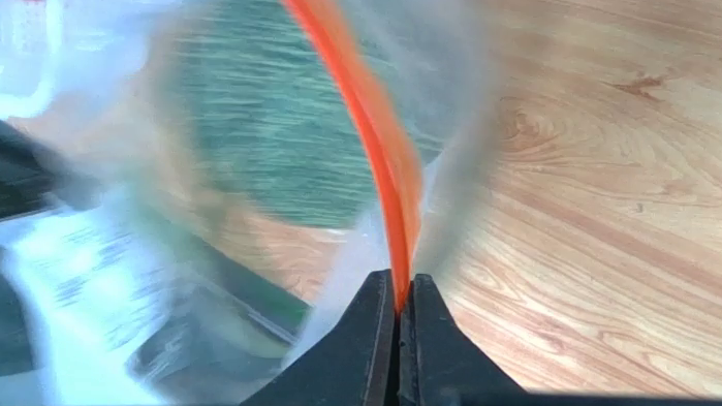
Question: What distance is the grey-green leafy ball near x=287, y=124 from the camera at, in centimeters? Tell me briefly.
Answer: The grey-green leafy ball near x=287, y=124 sits 45.0 centimeters from the camera.

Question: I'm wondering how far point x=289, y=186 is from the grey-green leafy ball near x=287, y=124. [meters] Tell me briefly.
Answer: The estimated distance from point x=289, y=186 to the grey-green leafy ball near x=287, y=124 is 0.042 meters.

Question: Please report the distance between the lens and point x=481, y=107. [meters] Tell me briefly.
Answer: Along the camera's viewing axis, point x=481, y=107 is 0.381 meters out.

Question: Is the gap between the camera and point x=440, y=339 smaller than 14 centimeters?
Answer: Yep.

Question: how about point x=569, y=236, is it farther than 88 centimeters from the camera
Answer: Nope.

